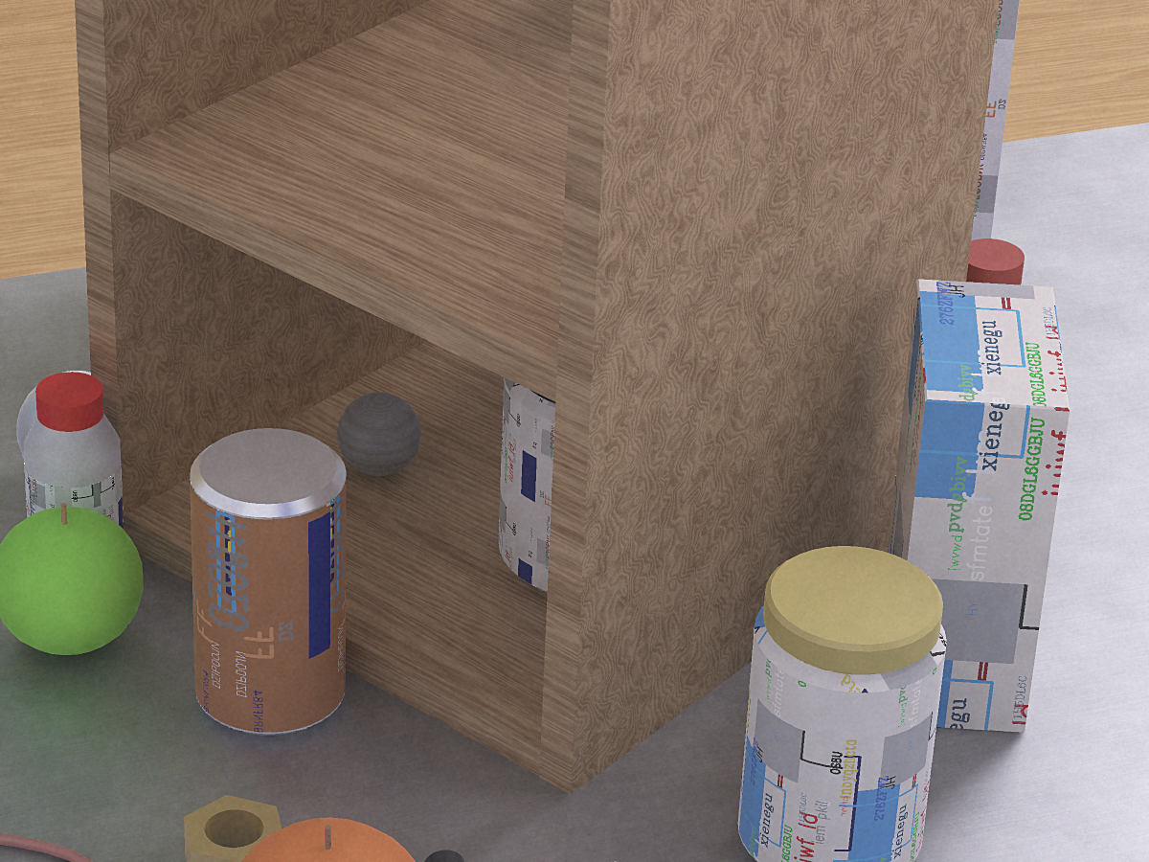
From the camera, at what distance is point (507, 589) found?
157.0cm

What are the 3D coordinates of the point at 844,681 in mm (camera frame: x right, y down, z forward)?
(107, 99, 1367)

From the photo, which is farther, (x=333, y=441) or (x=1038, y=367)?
(x=333, y=441)

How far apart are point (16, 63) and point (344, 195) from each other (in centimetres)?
246.1

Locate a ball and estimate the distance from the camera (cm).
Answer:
[378, 434], 161.8 cm

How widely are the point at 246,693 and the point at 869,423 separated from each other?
30.9cm

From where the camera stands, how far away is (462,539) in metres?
1.602

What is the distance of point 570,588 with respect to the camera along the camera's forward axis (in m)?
1.421

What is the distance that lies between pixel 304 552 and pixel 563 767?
145 millimetres

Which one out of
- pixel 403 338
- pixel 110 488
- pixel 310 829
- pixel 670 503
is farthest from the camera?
pixel 403 338

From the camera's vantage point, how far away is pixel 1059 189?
194.5 cm

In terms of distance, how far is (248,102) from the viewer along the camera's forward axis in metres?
1.547

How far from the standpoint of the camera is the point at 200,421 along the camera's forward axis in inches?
64.03

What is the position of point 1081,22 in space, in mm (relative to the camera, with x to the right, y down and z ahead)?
(597, -481, 4059)

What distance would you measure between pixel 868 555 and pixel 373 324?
383mm

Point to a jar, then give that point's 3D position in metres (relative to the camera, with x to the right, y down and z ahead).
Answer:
(842, 709), at (0.106, 0.111, 1.371)

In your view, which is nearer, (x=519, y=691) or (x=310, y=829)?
(x=310, y=829)

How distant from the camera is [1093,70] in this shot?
3956mm

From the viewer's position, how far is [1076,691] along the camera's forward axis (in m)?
1.551
